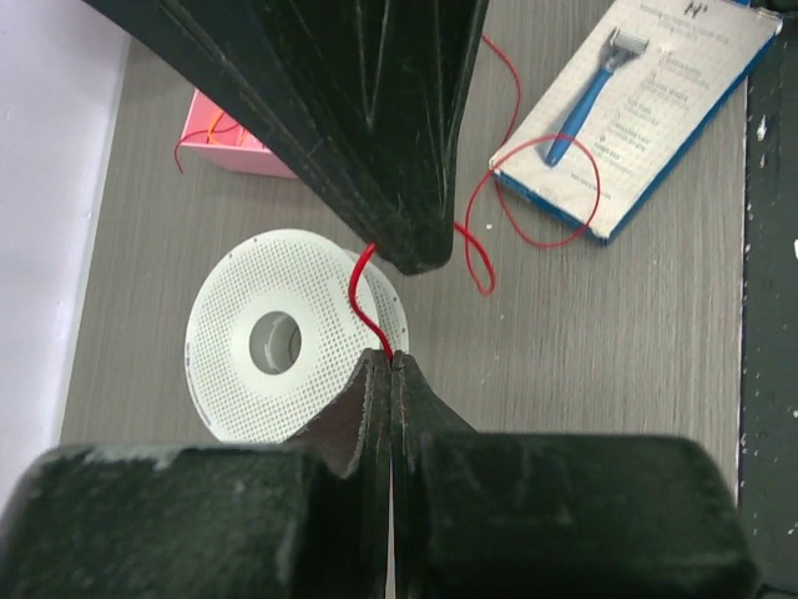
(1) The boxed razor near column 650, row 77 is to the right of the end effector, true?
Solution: Yes
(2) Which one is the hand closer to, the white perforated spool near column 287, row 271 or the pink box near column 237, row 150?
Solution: The white perforated spool
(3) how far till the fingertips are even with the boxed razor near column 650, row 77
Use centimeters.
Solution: Approx. 27.9 cm
